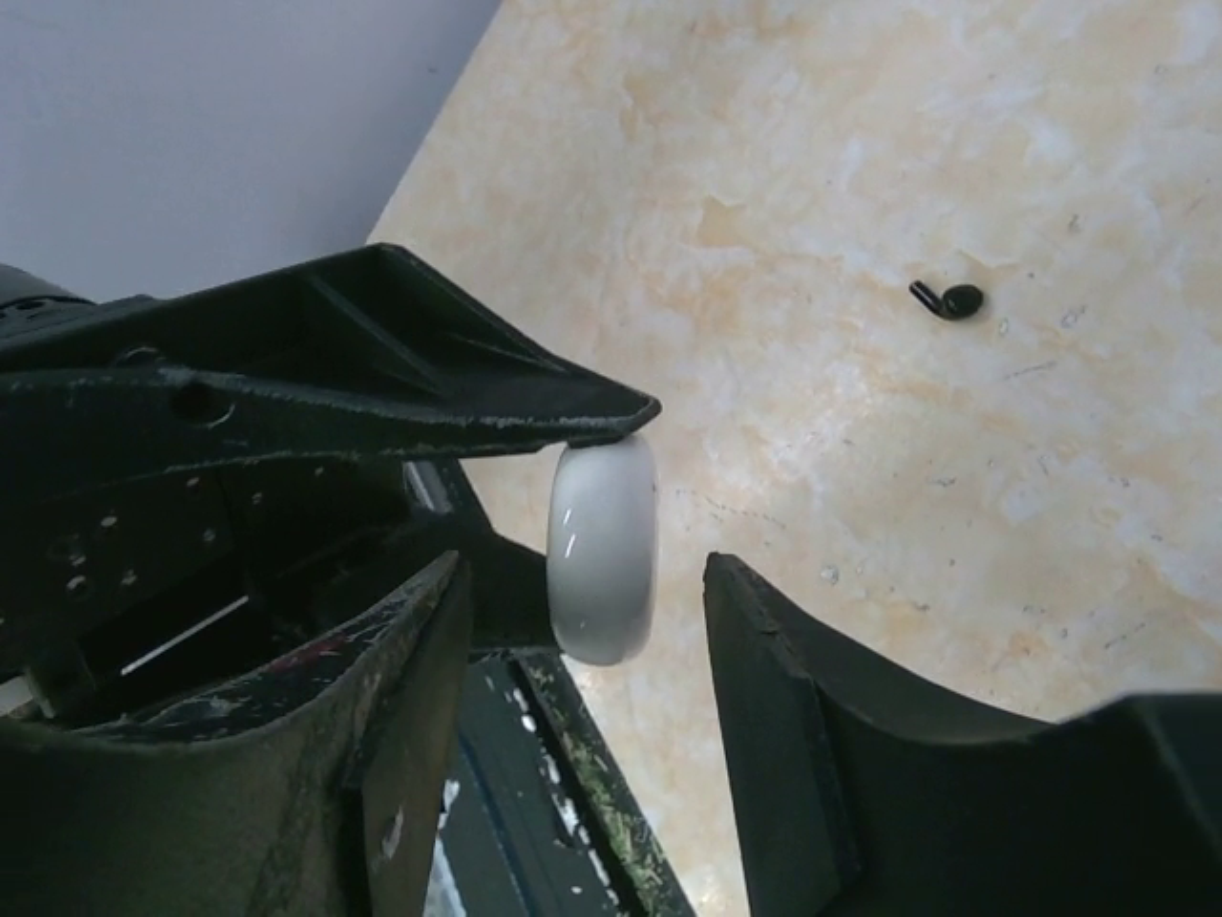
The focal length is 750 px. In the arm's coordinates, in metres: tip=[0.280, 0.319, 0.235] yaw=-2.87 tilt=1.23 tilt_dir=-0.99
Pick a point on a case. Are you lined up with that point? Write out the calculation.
Case: pixel (606, 553)
Going straight down, the gripper lands at: (592, 566)
Error right in the picture ≈ 0.011 m
Error up in the picture ≈ 0.001 m
Picture right, in the arm's axes = (cos(yaw), sin(yaw)) = (cos(-2.87), sin(-2.87)) = (-0.963, -0.268)
Picture up, in the arm's axes = (-sin(yaw), cos(yaw)) = (0.268, -0.963)
Move = error right × picture right + error up × picture up = 0.011 × (-0.963, -0.268) + 0.001 × (0.268, -0.963) = (-0.010, -0.004) m
New position = tip + move = (0.280, 0.319) + (-0.010, -0.004) = (0.270, 0.315) m
Length of the move = √((-0.010)² + (-0.004)²) = 0.011 m
Lined up (within 0.02 m)? 0.011 < 0.02, so yes
